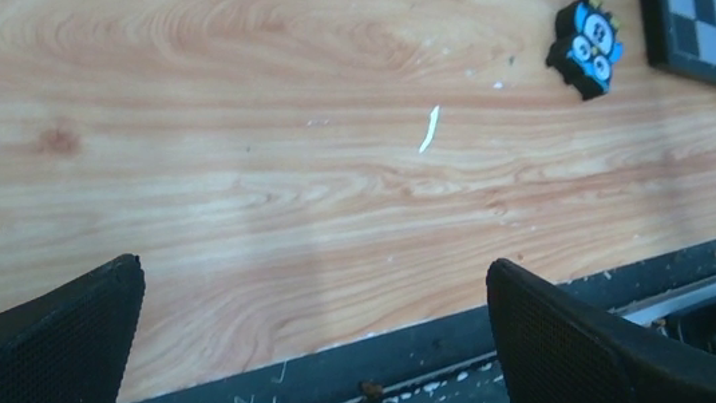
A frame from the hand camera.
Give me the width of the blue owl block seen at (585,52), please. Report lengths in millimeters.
56 millimeters
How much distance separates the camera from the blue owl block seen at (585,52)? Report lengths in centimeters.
40.8 centimeters
